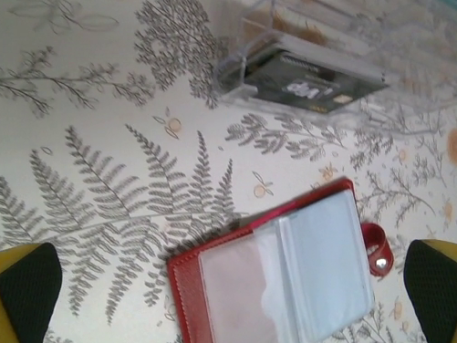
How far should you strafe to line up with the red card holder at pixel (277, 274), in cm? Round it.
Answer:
right 3 cm
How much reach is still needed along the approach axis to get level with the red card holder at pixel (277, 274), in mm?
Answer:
94 mm
